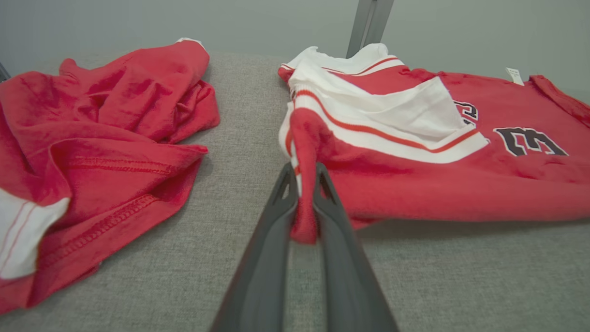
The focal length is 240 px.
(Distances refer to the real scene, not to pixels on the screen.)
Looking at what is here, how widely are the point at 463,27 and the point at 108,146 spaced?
757 millimetres

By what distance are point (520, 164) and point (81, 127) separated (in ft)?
1.011

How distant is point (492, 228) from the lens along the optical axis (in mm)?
158

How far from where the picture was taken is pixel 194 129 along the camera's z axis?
0.604ft

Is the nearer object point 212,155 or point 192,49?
point 212,155

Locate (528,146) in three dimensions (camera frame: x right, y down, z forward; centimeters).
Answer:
(20.5, -1.7, 19.7)

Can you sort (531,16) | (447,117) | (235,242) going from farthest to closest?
(531,16) → (447,117) → (235,242)

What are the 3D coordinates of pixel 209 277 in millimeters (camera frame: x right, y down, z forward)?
(-46, 60, 129)

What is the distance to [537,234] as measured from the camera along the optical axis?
0.158 meters

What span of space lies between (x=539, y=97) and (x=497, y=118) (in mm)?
123

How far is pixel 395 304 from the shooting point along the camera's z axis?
0.127m

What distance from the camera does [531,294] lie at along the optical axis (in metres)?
0.134

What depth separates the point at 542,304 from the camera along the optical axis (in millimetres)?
131

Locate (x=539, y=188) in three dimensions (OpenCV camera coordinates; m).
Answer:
(0.164, 0.015, 0.150)

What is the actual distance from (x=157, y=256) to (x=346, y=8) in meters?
0.616

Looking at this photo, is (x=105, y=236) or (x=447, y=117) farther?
(x=447, y=117)

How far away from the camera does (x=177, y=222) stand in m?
0.145

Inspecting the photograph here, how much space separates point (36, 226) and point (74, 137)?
56 millimetres

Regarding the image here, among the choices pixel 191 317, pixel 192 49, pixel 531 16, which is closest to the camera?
pixel 191 317

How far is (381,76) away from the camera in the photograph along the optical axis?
0.245 meters

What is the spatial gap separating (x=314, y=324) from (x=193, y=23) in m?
0.662

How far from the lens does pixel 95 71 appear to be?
0.591 ft

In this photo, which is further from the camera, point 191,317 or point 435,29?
point 435,29
